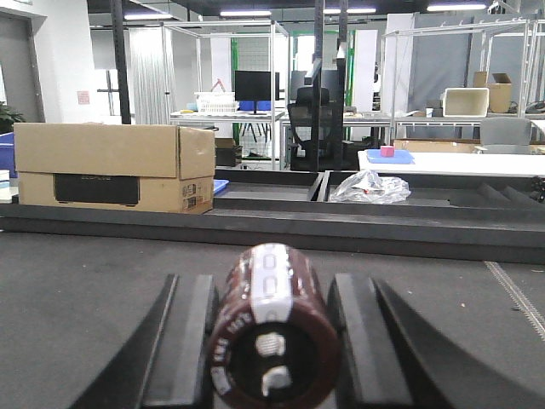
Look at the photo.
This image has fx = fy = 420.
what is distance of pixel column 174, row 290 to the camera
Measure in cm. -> about 10.3 cm
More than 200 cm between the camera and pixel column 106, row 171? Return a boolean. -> false
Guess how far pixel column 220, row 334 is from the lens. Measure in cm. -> about 8.9 cm
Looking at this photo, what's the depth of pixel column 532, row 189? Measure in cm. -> about 159.2 cm
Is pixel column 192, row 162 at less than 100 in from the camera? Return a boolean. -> true
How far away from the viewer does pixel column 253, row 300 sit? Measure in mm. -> about 91 mm
